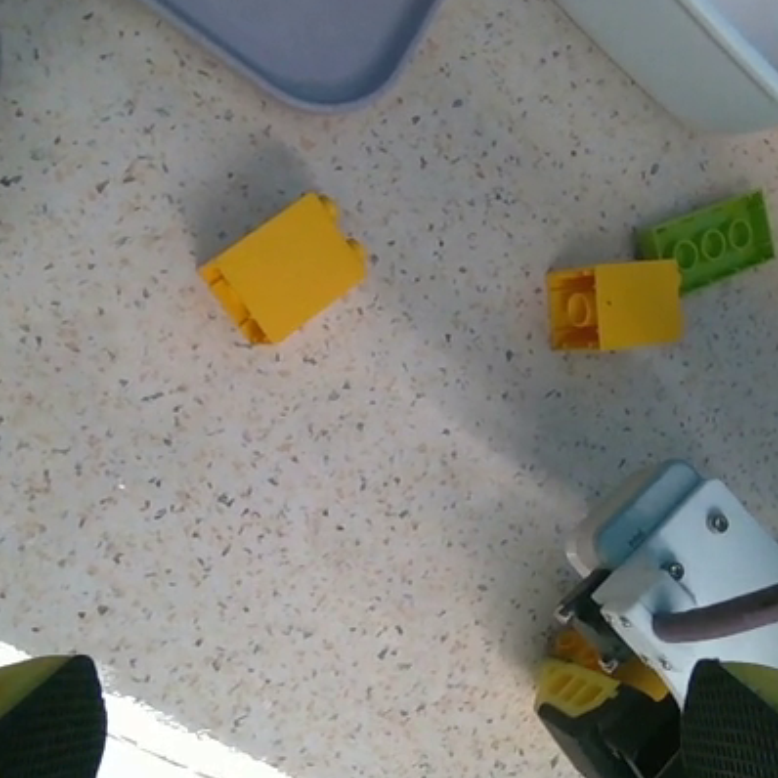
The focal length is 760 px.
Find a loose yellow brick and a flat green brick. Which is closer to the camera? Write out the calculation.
Loose yellow brick: at (280, 266), depth ≈ 23.0 cm
Flat green brick: at (708, 241), depth ≈ 32.2 cm
Comparison: 23.0 < 32.2
Closer to the camera: loose yellow brick
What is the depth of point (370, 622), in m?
0.287
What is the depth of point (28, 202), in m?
0.231
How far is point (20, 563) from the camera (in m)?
0.239
